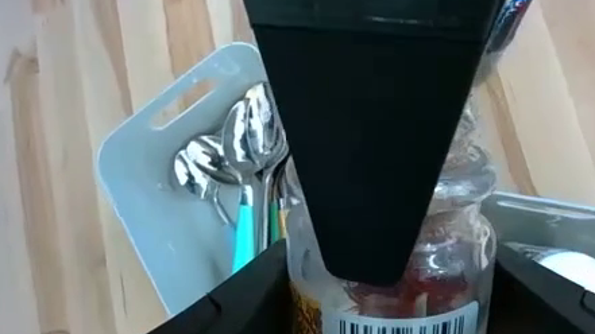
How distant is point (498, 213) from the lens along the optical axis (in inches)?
10.56

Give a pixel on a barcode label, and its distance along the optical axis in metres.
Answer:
(390, 331), 0.071 metres

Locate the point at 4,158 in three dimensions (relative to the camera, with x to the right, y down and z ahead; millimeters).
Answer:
(-273, -7, 444)

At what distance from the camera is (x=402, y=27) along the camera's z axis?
0.051 m

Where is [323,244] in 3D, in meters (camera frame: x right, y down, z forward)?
(0.004, 0.012, 0.069)

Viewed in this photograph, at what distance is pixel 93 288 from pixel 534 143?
0.379 metres

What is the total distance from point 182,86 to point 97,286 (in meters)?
0.195

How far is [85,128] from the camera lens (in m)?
0.423

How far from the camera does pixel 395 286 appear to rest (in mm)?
71

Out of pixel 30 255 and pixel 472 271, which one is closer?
pixel 472 271

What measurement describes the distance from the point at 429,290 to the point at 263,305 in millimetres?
28

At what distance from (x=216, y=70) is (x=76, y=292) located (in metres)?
0.231

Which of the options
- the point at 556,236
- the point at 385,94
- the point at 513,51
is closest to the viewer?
the point at 385,94

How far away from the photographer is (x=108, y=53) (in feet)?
1.414

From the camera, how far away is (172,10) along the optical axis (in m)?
0.419

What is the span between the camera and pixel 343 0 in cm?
5.2

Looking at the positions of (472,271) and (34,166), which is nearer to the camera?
(472,271)

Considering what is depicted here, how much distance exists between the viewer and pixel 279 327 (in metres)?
0.082
